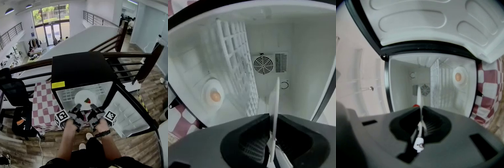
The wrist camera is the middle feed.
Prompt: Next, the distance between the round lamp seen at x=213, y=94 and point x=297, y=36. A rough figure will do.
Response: about 407 mm

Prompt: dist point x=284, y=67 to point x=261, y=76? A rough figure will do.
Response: about 108 mm

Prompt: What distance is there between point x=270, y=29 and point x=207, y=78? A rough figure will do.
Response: about 324 mm

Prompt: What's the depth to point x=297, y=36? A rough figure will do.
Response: about 226 mm

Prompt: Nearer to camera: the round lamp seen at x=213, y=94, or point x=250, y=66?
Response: point x=250, y=66

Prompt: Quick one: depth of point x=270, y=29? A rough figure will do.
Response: about 250 mm

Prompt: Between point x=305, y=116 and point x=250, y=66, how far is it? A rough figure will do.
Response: about 257 mm

